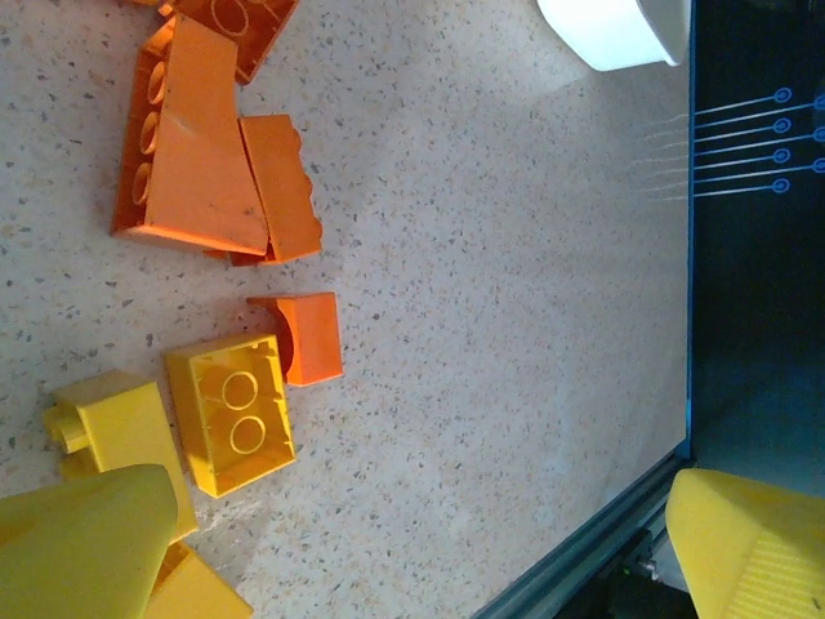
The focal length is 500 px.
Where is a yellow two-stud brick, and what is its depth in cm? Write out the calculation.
Position in the image: (230, 413)
Edges: (218, 341), (248, 483)
Apparent span = sqrt((248 - 218)**2 + (483 - 341)**2) = 145 px
Real span ~ 5.0 cm
Depth = focal length * real span / apparent span = 500 * 5.0 / 145 = 17.2 cm
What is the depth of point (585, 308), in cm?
41.6
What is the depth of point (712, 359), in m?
0.669
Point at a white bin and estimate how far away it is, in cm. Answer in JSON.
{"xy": [606, 29], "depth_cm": 33.6}
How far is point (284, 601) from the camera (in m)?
0.208
